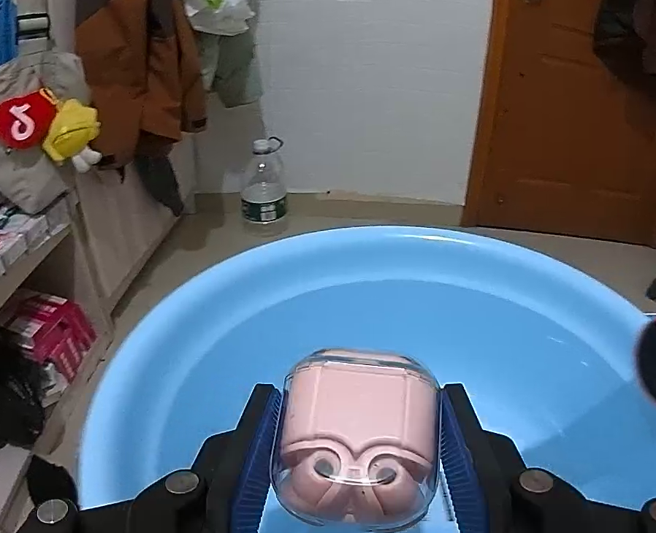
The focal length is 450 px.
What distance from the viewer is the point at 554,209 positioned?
153.8 centimetres

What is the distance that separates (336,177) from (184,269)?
0.627 m

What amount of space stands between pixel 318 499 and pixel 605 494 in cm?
16.7

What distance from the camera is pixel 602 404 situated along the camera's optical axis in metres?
0.192

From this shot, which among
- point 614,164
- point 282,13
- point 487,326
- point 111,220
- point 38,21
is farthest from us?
point 614,164

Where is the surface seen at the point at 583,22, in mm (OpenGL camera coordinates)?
(825, 822, -1148)

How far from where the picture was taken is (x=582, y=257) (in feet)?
4.823

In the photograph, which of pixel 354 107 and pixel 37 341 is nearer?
pixel 37 341

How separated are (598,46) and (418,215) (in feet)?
2.978

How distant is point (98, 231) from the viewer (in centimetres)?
99.1

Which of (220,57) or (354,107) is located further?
(354,107)

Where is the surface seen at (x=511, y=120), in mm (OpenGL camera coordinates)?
(618, 505, -1383)

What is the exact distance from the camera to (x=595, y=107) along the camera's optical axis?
1302 millimetres

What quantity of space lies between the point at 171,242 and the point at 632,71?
1699mm

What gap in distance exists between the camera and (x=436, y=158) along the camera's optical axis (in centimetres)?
151.8

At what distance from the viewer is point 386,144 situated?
4.951 ft

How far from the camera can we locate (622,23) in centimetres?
101.3

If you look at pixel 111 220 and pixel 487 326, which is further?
pixel 111 220

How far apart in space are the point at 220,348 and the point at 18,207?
2.753ft

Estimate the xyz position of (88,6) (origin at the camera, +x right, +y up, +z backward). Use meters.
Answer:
(-0.475, 0.507, -0.678)

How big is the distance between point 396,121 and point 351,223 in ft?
1.313

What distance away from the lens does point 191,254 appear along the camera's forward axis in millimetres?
1448

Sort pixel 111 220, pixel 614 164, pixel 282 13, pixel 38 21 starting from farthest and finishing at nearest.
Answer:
1. pixel 614 164
2. pixel 282 13
3. pixel 111 220
4. pixel 38 21
